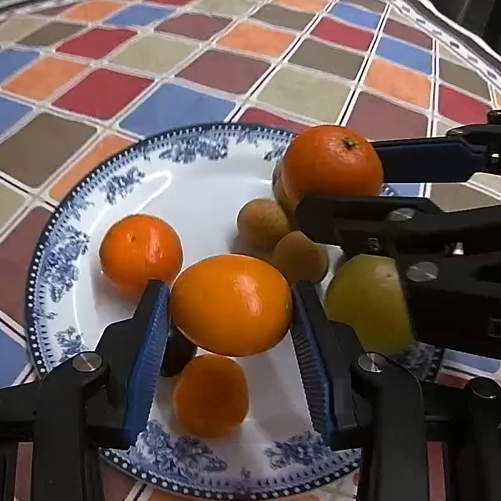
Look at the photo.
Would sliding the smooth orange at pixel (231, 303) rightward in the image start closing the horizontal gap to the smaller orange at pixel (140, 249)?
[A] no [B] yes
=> [A] no
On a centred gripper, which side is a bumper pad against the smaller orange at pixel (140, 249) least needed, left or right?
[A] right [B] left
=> [A] right
